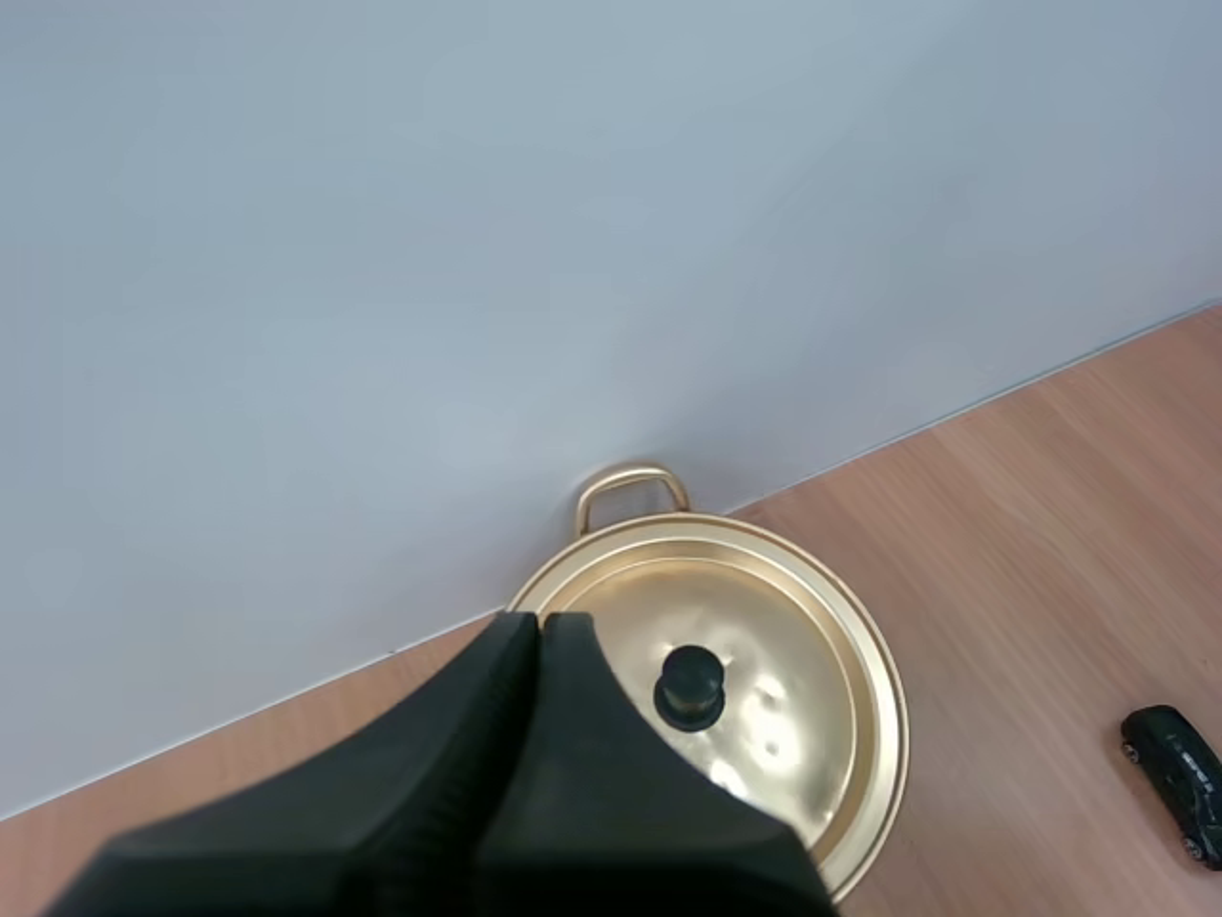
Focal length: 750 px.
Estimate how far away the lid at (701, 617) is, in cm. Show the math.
Real span ≈ 17.4 cm
Edges: (577, 506), (899, 796)
Span in the image = √((899 - 577)² + (796 - 506)²) = 433 px
Distance from the camera = focal length · real span / span in the image = 750 · 17.4 / 433 = 30.1 cm
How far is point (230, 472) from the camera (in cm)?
24.2
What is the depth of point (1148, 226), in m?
0.395
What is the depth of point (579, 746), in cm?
7.5
